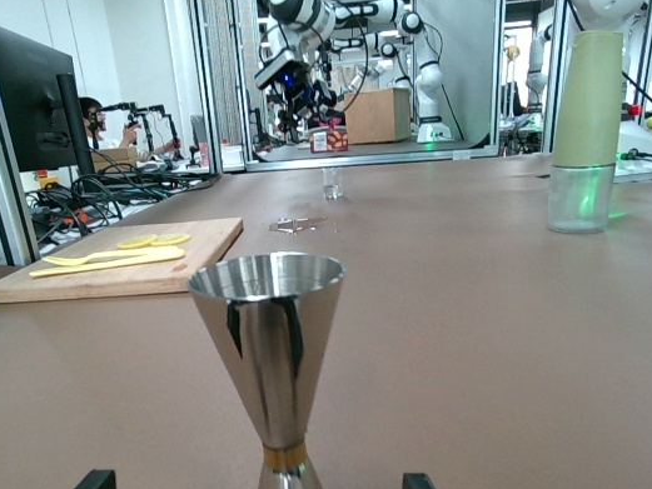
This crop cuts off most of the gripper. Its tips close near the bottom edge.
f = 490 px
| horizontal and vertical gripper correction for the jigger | right 0.4 centimeters, up 6.4 centimeters |
